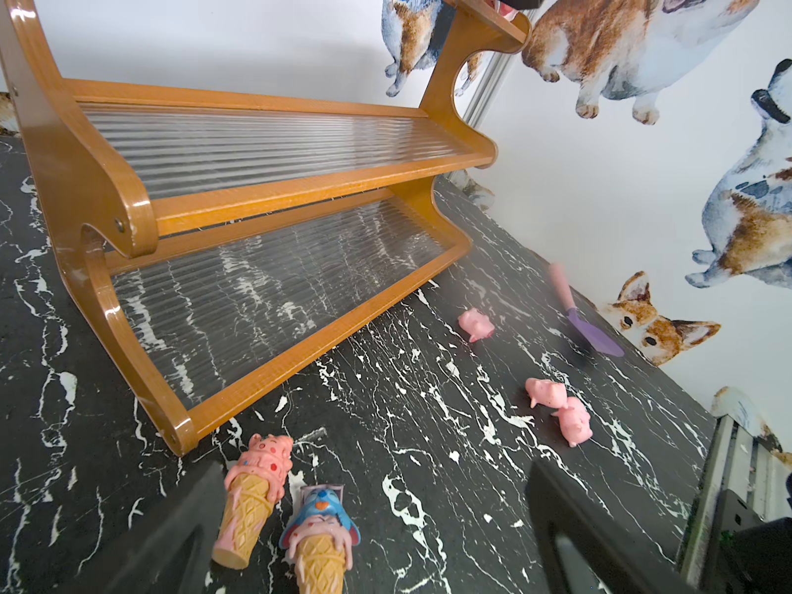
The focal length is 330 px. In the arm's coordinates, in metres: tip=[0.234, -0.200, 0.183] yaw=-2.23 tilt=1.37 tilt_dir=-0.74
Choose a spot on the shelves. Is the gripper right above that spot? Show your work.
Shelves: at (242, 154)
Where the gripper would land: below the image
Gap right in the image ≈ -0.098 m
Gap up in the image ≈ 0.198 m
Image right, in the arm's axes = (cos(yaw), sin(yaw)) = (cos(-2.23), sin(-2.23)) = (-0.612, -0.790)
Image up, in the arm's axes = (-sin(yaw), cos(yaw)) = (0.790, -0.612)
Move = gap right × image right + gap up × image up = -0.098 × (-0.612, -0.790) + 0.198 × (0.790, -0.612) = (0.216, -0.044) m
Target = tip + move = (0.234, -0.200) + (0.216, -0.044) = (0.450, -0.244) m
Length of the move = √(0.216² + (-0.044)²) = 0.220 m
Lined up (within 0.02 m)? 0.220 ≥ 0.02, so no
